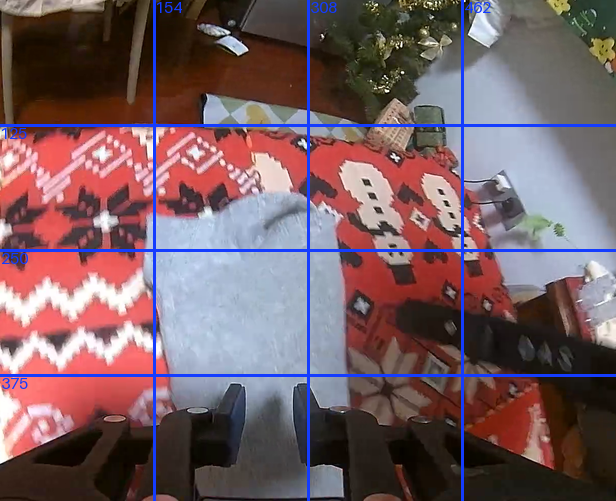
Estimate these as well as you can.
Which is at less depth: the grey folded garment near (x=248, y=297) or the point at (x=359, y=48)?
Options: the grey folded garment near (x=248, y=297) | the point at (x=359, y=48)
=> the grey folded garment near (x=248, y=297)
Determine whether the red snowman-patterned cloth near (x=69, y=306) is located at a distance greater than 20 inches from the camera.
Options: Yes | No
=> No
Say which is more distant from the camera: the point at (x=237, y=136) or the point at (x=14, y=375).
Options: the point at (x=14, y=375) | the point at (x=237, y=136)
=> the point at (x=237, y=136)
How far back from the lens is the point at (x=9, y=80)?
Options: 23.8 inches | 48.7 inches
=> 23.8 inches
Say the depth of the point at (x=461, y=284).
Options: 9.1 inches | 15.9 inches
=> 15.9 inches
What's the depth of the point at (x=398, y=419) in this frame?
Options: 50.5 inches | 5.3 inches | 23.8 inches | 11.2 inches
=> 11.2 inches
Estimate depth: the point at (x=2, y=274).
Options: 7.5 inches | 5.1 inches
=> 7.5 inches
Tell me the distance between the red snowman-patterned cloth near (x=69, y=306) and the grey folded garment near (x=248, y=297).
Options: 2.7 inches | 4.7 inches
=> 4.7 inches
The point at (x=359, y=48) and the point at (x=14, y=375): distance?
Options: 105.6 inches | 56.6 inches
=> 56.6 inches
